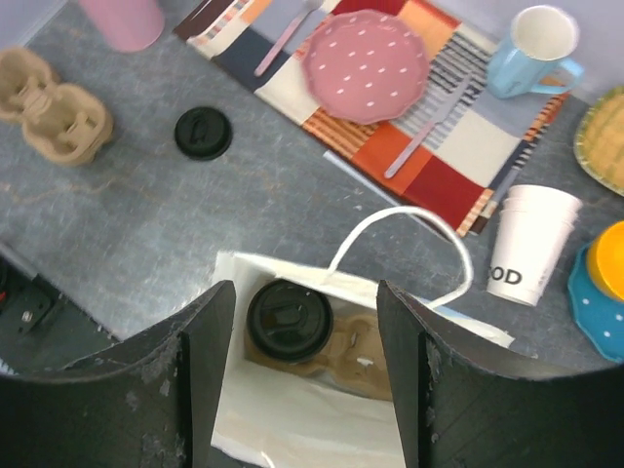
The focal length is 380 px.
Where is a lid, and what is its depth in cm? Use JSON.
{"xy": [289, 316], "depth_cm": 38.6}
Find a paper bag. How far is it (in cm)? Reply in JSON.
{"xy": [280, 419], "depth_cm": 34.0}
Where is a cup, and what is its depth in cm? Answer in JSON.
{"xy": [540, 41], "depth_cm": 51.7}
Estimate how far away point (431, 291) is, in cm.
53.4
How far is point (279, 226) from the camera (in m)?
0.56
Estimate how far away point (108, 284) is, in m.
0.54
